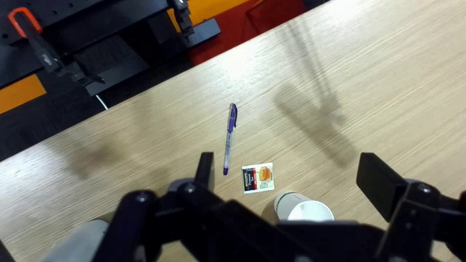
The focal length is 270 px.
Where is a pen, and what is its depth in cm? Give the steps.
Pixel: (233, 110)
Edges: (226, 174), (234, 104)
Apparent size = sqrt((234 - 226)**2 + (174 - 104)**2) = 70 px
True size ~ 14.1 cm
Depth = focal length * true size / apparent size = 270 * 14.1 / 70 = 54.4 cm
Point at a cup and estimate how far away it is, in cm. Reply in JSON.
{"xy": [296, 207], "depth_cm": 45.5}
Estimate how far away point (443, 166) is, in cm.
64.0
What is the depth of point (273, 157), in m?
0.55
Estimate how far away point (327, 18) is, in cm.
55.6
